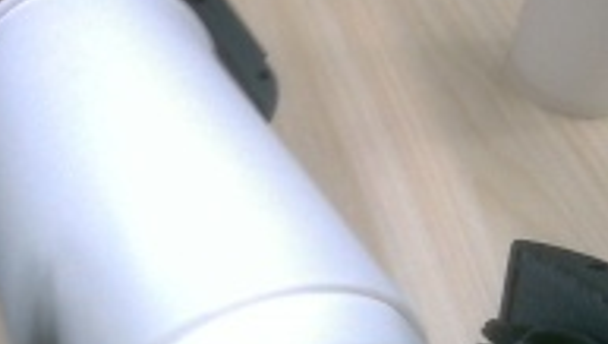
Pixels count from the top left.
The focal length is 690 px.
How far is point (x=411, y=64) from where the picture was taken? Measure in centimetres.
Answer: 36.9 cm
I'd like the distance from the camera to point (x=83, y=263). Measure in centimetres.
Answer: 10.5 cm
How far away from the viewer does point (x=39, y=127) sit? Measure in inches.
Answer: 4.9 in
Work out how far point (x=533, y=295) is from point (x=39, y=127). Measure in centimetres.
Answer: 8.7 cm
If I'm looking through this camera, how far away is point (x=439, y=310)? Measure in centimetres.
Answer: 27.9 cm
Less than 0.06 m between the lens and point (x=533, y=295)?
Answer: No
